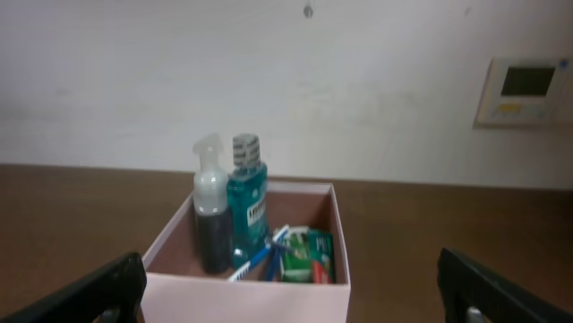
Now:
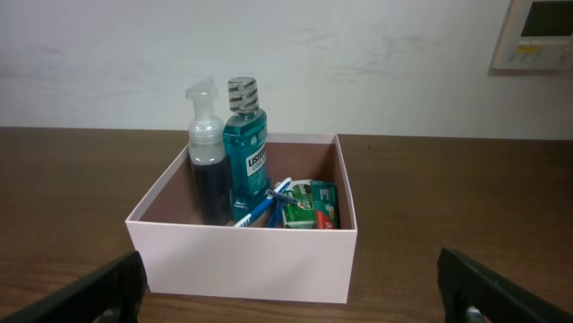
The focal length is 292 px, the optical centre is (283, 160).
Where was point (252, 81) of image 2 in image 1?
[255, 139]
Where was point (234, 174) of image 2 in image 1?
[235, 223]
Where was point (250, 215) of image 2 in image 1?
[249, 263]
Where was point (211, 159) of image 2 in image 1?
[214, 209]
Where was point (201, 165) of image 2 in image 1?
[205, 216]
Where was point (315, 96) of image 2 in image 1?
[313, 143]
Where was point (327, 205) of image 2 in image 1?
[323, 255]
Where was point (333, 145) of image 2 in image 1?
[329, 196]
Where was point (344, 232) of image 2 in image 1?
[337, 288]
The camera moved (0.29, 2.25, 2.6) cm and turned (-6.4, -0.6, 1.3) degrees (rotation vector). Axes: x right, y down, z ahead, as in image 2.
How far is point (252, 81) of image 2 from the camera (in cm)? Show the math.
Same point in image 1: (255, 139)
Lens distortion: small
With the camera's turn undone = (255, 139) rotated by (6.4, 0.6, -1.3) degrees = (257, 106)
Shift in y = 106 − 81 = 25 px
Pixels from centre = 106 − 160 = -54 px
Depth = (focal length × move down − pixels from centre × move ahead) / shift = (292 × 2.25 − (-54) × 2.6) / 25 = (657 − (-140.4)) / 25 = 797.4 / 25 = 31.9 cm
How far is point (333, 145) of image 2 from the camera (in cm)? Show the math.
Same point in image 1: (329, 196)
Lens distortion: small
With the camera's turn undone = (329, 196) rotated by (6.4, 0.6, -1.3) degrees = (332, 162)
Shift in y = 162 − 145 = 17 px
Pixels from centre = 162 − 160 = 2 px
Depth = (focal length × move down − pixels from centre × move ahead) / shift = (292 × 2.25 − 2 × 2.6) / 17 = (657 − 5.2) / 17 = 651.8 / 17 = 38.3 cm
